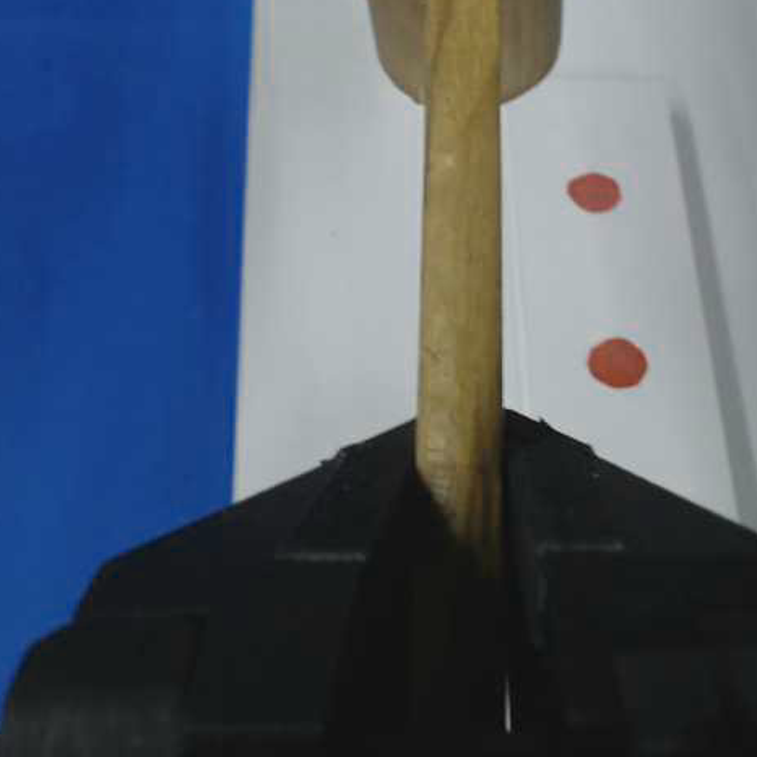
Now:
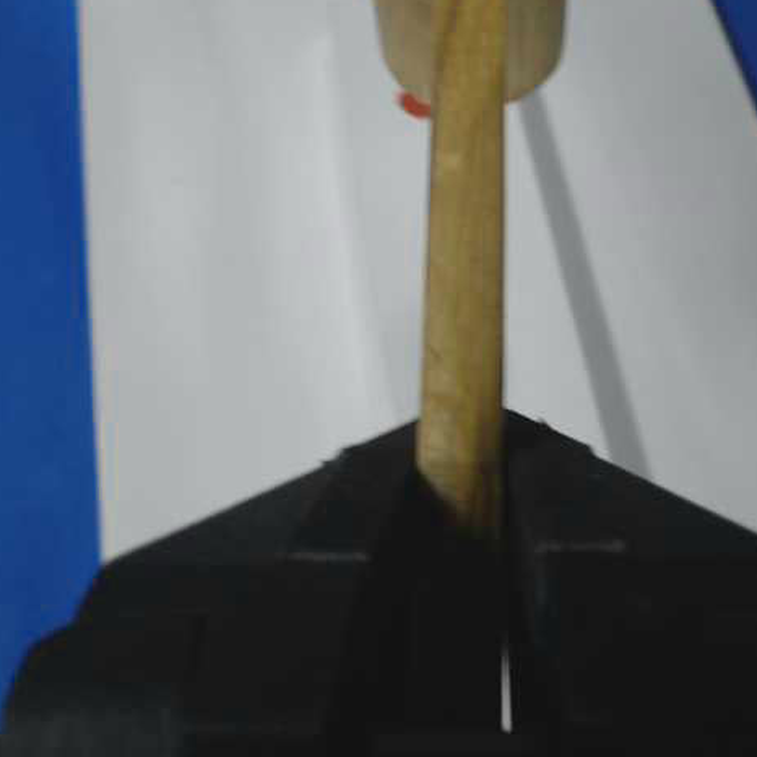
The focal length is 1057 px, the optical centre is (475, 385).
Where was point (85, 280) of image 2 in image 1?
[231, 320]
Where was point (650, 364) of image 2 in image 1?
out of view
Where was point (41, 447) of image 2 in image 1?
[172, 488]
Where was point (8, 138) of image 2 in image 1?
[168, 161]
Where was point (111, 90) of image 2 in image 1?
[274, 126]
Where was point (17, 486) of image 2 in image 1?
[144, 525]
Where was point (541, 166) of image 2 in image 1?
[698, 271]
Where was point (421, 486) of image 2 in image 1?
on the gripper
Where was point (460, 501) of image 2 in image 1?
moved
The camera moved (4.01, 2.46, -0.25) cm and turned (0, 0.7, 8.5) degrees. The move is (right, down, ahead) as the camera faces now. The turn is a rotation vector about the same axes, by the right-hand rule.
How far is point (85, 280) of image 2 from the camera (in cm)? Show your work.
Same point in image 1: (231, 320)
Lens distortion: small
Without the rotation = (231, 320) rotated by (0, -0.7, -8.5) degrees = (210, 358)
Disparity in x = 210 - 85 = 125 px
Pixels from centre = 210 - 475 = -265 px
Depth = (focal length * move right - pixels from centre * move ahead) / disparity = (1057 * 4.01 - (-265) * (-0.25)) / 125 = (4238.57 - 66.25) / 125 = 4172.32 / 125 = 33.4 cm
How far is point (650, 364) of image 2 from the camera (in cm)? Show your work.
Same point in image 1: out of view, so can't triangulate
Depth ~ 31.5 cm
